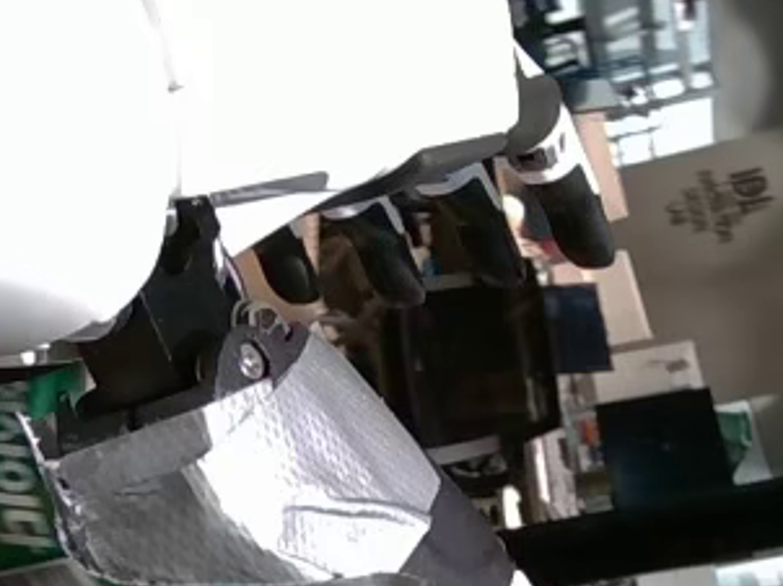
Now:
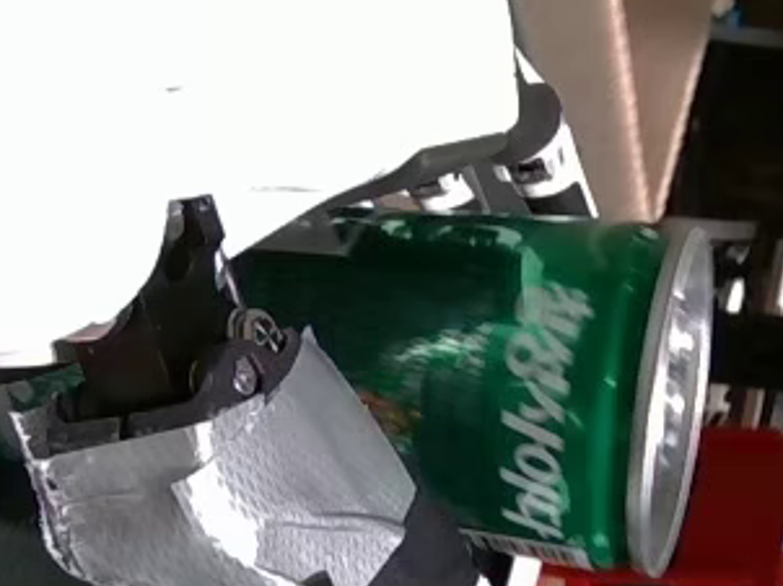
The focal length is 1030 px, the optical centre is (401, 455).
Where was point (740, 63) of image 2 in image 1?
[444, 304]
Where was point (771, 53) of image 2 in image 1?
[464, 290]
